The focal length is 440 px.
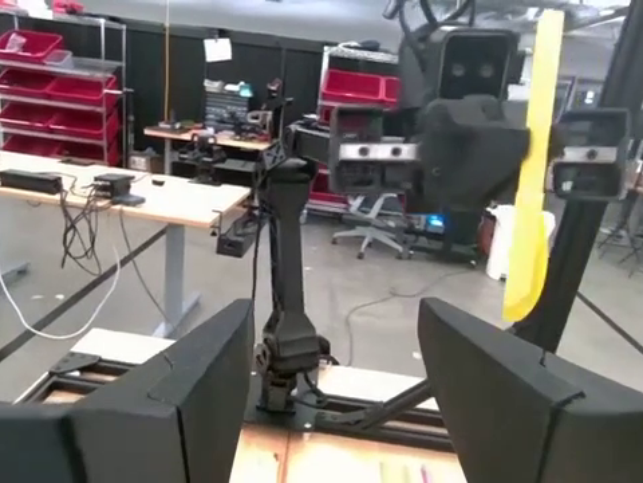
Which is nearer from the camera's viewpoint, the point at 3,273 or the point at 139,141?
the point at 3,273

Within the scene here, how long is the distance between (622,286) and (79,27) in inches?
233.11

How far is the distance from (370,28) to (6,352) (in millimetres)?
4387

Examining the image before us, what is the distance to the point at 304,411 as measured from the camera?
0.693 metres

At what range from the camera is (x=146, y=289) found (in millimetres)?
2777

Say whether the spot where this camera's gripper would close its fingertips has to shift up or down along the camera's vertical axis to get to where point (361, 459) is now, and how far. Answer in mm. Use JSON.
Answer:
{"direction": "down", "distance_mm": 304}

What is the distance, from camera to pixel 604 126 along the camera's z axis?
0.278 m

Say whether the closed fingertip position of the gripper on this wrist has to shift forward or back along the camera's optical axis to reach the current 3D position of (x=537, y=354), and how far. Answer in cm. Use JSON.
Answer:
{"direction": "back", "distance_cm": 3.4}

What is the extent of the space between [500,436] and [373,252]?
4.052 metres

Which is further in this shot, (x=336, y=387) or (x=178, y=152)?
(x=178, y=152)

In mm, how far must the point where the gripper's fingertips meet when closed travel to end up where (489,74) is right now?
243

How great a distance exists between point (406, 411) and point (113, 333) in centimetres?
58.1

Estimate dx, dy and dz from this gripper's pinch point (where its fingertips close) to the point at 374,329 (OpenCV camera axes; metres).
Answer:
(0.325, 0.536, 2.653)

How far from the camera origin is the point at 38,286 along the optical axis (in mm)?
2621

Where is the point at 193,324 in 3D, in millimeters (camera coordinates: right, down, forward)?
(-751, 481, 2493)

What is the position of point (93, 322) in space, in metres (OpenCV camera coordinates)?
(-1.282, 0.454, 2.354)

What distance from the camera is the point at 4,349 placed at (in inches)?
79.77

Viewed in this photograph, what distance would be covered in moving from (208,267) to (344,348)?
4.220ft

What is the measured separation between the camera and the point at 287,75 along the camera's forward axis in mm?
4551

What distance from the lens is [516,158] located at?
0.211 m

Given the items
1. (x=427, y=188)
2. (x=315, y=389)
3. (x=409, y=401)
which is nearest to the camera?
(x=427, y=188)

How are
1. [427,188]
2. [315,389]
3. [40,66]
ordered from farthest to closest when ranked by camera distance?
[40,66], [315,389], [427,188]

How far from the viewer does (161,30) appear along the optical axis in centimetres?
446.7

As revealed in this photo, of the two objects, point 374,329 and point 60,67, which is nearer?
point 374,329

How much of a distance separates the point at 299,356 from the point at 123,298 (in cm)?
231.8

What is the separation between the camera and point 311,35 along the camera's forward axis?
4665 millimetres

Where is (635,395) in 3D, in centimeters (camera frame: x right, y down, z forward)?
(4.4, 2.2, 6.3)
